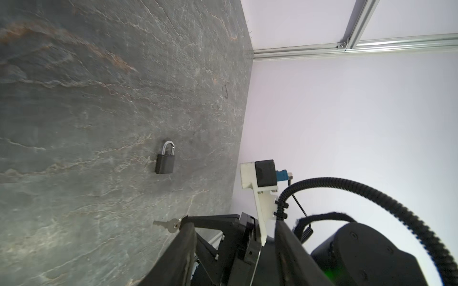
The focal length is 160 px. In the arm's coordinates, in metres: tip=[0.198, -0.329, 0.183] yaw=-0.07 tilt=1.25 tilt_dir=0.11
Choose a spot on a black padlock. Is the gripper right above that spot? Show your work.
Black padlock: at (166, 160)
Going straight down, the gripper lands at: (53, 183)
Error right in the image ~ 0.123 m
Error up in the image ~ -0.027 m (as if seen from straight overhead; perspective puts the point's pixel above the landing spot)
Image right, in the arm's axes = (cos(yaw), sin(yaw)) = (cos(-0.07), sin(-0.07)) = (0.998, -0.070)
Image up, in the arm's axes = (-sin(yaw), cos(yaw)) = (0.070, 0.998)
Move = error right * image right + error up * image up = 0.123 * (0.998, -0.070) + (-0.027) * (0.070, 0.998) = (0.121, -0.036) m
Target = tip + move = (0.198, -0.329) + (0.121, -0.036) = (0.319, -0.365) m
Distance to move = sqrt(0.121**2 + (-0.036)**2) = 0.126 m
Lined up (within 0.02 m)? 0.126 >= 0.02, so no
